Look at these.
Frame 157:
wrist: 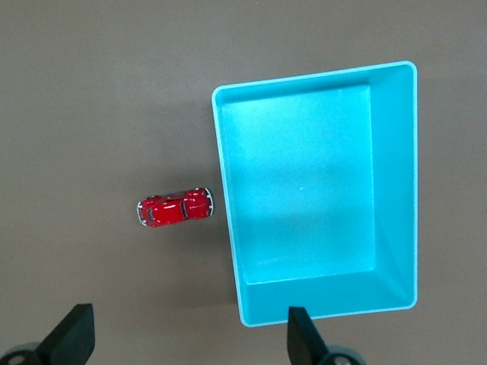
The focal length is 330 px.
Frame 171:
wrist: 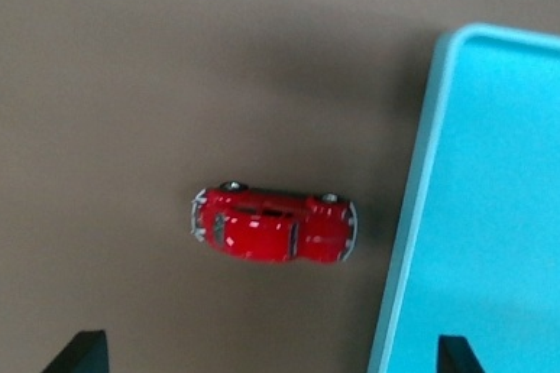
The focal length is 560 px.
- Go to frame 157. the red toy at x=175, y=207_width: 4.4 cm.
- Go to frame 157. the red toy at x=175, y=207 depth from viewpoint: 47.6 cm.
